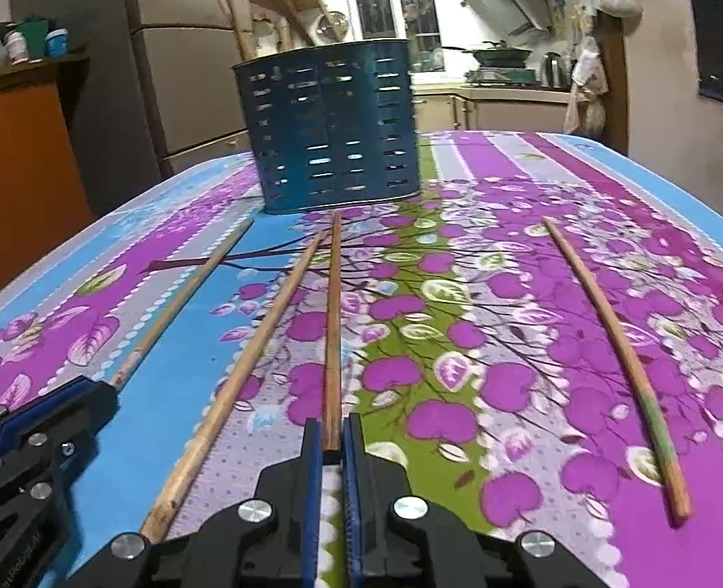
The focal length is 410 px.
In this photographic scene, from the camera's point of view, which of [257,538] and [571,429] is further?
[571,429]

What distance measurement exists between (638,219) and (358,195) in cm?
24.4

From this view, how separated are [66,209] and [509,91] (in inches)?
64.61

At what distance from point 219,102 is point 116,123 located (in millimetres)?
309

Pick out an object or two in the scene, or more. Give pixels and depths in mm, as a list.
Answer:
- pale loose chopstick (244, 373): 162 mm
- darker chopstick (332, 319): 193 mm

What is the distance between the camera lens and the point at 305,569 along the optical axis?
0.207 feet

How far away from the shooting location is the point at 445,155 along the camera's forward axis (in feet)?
1.700

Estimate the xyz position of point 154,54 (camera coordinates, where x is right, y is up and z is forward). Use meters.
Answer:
(-0.485, 0.599, 0.775)

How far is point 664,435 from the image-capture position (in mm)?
103

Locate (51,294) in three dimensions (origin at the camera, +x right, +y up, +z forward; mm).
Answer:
(-278, 7, 291)

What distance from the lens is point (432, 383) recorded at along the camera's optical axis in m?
0.149

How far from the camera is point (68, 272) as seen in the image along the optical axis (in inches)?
13.19

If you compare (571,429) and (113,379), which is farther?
(113,379)

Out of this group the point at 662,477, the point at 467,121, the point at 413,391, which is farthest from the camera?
the point at 467,121

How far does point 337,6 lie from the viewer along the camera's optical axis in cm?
295.3

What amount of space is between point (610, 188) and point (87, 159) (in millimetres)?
1205

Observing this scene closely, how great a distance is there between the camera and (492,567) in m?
0.065

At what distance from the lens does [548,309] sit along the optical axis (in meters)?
0.183
